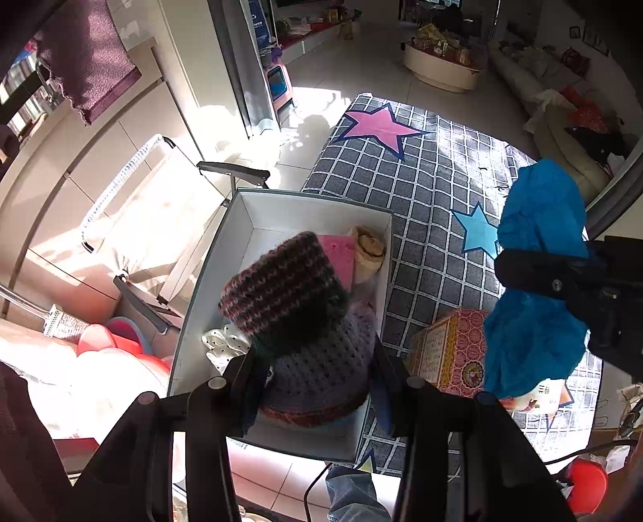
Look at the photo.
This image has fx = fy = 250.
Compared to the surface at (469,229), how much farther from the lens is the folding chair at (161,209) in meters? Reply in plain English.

My estimate is 0.230 m.

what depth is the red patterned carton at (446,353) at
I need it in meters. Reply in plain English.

About 0.184 m.

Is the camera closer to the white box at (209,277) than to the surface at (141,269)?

yes

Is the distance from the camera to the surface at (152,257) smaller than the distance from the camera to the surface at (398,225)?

no

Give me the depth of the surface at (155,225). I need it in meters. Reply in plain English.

0.606 m from the camera.

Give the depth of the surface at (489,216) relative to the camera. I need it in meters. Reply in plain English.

I'd say 0.391 m.

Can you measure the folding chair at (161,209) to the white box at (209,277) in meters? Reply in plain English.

It's about 0.512 m.

